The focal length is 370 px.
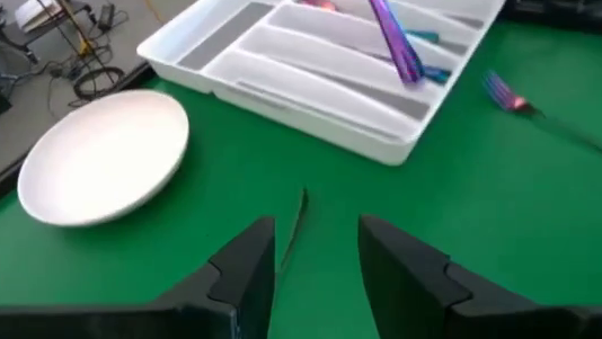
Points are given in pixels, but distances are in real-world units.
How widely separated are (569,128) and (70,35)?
10.209 ft

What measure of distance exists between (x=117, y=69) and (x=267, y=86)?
2.148 m

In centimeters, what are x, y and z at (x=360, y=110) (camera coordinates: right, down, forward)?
(6.1, -6.1, 38.5)

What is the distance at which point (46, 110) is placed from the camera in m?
2.079

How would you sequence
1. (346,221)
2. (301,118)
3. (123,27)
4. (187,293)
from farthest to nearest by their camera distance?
(123,27) > (301,118) > (346,221) > (187,293)

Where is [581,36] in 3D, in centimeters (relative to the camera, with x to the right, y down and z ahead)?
(32.8, -15.6, 44.2)

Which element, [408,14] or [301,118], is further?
[408,14]

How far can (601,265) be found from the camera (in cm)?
27.7

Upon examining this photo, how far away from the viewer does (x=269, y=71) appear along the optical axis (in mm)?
424

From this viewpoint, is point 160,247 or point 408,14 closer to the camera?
point 160,247

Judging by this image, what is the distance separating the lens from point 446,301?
0.062 m

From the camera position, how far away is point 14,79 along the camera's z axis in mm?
2301

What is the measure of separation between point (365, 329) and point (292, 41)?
33.8cm

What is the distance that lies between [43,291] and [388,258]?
1.188 ft

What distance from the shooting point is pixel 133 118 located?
1.450 ft

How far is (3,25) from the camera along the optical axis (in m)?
2.652

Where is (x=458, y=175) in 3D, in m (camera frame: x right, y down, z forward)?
(0.145, 0.005, 0.345)

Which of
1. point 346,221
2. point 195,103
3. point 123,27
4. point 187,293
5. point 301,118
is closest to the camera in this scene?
point 187,293

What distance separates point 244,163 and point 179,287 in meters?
0.327

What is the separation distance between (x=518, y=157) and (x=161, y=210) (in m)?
0.347

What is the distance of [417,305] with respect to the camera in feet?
0.231

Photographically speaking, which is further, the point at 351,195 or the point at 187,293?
the point at 351,195

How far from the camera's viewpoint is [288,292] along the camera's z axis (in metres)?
0.294
